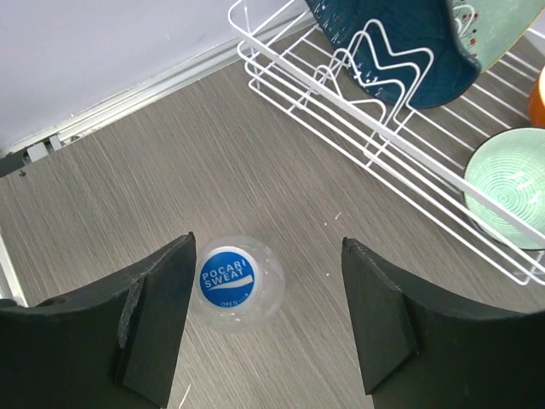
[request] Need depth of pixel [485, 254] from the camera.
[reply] About 36.6 centimeters.
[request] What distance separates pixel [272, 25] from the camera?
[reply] About 43.3 centimeters.
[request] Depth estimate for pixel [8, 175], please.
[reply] About 39.0 centimeters.
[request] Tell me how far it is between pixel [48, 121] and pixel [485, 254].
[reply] About 55.9 centimeters.
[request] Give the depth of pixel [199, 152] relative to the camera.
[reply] About 39.9 centimeters.
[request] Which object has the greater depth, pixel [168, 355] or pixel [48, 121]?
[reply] Pixel [48, 121].
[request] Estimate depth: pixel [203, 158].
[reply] About 39.7 centimeters.
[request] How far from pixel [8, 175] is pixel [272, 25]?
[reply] About 37.3 centimeters.
